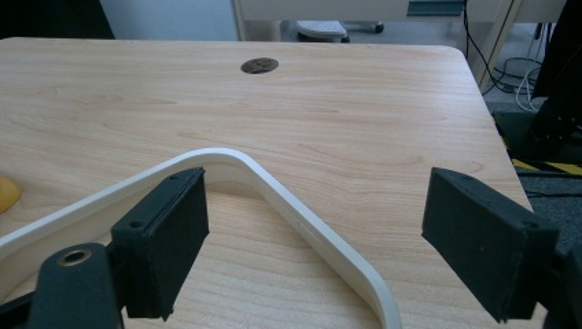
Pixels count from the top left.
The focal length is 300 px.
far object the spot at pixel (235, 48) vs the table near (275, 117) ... The spot at pixel (235, 48)
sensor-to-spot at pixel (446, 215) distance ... 8.6 centimetres
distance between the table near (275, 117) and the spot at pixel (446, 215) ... 22.3 centimetres
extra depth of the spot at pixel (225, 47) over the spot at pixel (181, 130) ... 15.7 centimetres
